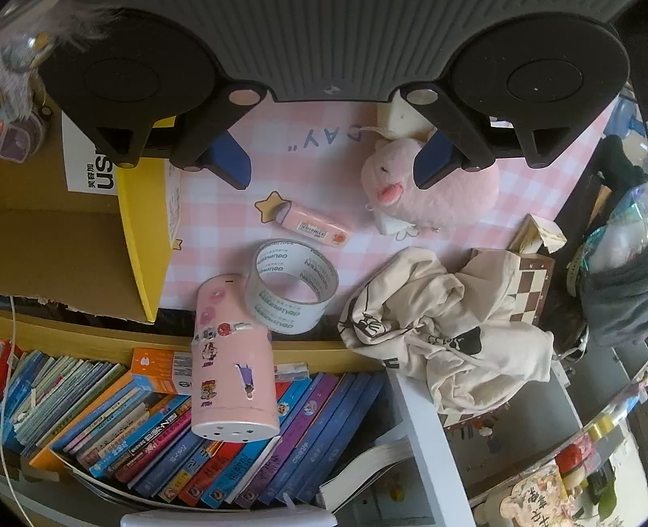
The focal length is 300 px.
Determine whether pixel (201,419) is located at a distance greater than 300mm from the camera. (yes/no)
No

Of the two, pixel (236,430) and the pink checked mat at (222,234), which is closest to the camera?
Pixel (236,430) is closer to the camera.

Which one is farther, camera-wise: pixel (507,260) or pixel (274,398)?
Pixel (507,260) is deeper.

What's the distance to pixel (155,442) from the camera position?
Depth: 279mm.

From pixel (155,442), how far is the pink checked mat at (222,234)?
Approximately 280mm.

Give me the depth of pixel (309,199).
Around 273mm.

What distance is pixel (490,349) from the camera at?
The depth is 303mm.

